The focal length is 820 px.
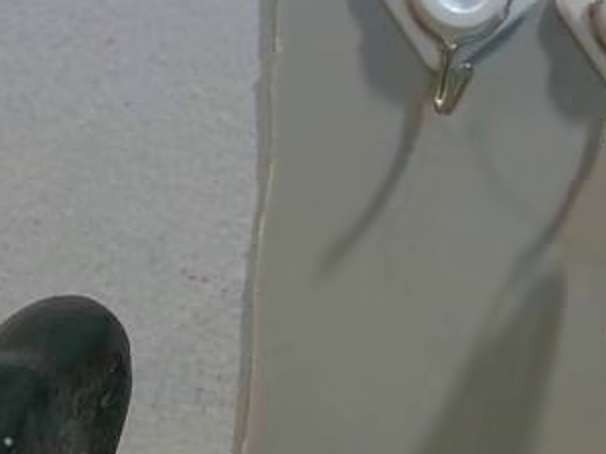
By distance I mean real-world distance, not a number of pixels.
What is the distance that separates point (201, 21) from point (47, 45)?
1.75 inches

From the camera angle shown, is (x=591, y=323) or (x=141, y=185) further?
(x=591, y=323)

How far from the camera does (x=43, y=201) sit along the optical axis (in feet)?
0.802

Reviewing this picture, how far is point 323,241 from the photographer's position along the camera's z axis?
258mm

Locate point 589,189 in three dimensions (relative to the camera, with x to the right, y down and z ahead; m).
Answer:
(0.094, -0.012, 0.267)

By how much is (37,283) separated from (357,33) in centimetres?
12.2

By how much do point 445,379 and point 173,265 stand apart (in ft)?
0.321

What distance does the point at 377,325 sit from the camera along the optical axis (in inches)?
10.42

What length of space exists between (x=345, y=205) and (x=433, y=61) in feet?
0.168

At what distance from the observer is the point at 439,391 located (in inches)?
10.70

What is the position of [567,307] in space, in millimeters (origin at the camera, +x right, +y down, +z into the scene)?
(89, 27, 273)

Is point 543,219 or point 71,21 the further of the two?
point 543,219

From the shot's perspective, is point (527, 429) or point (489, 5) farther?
point (527, 429)

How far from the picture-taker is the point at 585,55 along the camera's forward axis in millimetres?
259

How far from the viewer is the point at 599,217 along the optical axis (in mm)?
269

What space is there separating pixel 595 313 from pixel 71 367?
0.230 metres

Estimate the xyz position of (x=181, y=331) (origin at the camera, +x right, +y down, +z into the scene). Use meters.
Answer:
(-0.038, 0.033, 0.256)

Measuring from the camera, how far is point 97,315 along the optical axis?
0.095 metres

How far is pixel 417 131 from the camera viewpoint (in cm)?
25.6

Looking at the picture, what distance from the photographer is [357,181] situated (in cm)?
25.6

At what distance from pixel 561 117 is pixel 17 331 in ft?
0.696
